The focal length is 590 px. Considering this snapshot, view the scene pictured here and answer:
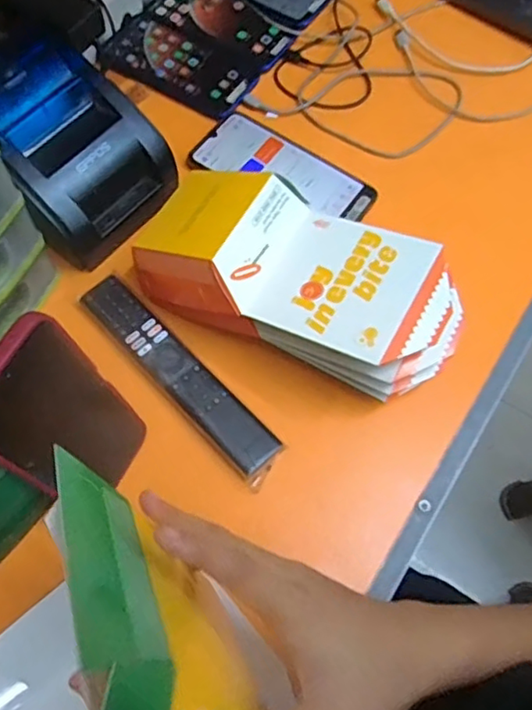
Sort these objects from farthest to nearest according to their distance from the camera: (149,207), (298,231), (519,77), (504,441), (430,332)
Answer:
(504,441)
(519,77)
(149,207)
(298,231)
(430,332)

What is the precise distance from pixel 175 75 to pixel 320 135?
15.6 centimetres

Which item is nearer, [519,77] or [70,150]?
[70,150]

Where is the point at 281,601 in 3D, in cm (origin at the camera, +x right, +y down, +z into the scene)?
(0.6, 10.5, 25.6)

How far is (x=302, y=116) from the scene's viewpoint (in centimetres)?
57.7

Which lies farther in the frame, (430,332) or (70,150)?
(70,150)

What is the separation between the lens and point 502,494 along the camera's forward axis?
4.323 feet

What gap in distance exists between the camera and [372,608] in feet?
0.973

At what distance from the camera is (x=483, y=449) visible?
4.533 ft

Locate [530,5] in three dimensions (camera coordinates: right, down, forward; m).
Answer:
(0.297, -0.395, 0.684)

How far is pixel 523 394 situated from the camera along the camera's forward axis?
1.463 m

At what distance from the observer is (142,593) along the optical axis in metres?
0.239

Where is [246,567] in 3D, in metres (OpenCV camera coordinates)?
(-0.009, 0.090, 0.253)

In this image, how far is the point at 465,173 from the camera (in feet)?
1.872

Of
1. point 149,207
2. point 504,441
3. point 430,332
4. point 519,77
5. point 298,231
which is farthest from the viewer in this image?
point 504,441

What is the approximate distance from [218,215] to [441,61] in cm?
33.1

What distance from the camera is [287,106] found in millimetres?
580

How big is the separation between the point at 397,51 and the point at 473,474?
3.262ft

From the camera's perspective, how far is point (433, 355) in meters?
0.421

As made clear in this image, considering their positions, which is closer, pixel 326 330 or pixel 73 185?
pixel 326 330

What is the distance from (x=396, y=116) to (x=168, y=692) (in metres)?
0.536

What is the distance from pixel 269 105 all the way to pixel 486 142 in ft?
0.681

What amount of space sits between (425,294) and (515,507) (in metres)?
1.043
